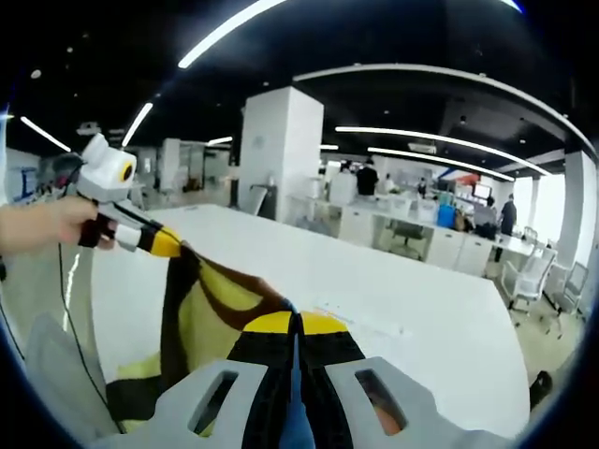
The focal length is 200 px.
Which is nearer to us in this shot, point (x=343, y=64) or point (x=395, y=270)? Point (x=395, y=270).
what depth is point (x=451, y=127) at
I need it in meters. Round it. ~3.1 m.
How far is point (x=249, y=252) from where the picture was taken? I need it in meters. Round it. ~0.9 m.
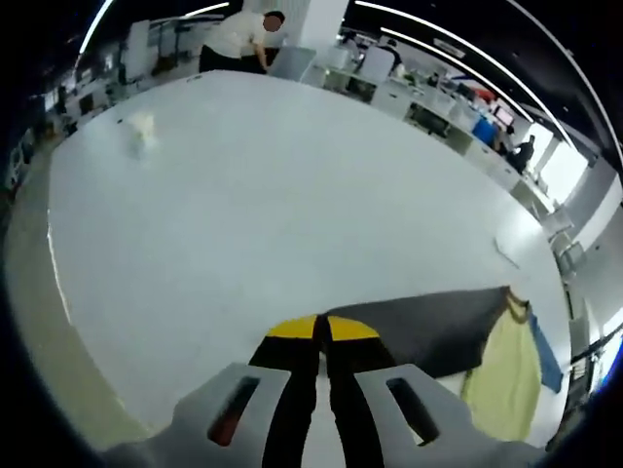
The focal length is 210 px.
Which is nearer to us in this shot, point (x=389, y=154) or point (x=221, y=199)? Point (x=221, y=199).
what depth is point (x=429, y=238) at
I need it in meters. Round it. ~0.3 m.
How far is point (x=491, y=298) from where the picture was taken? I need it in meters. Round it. ~0.3 m.
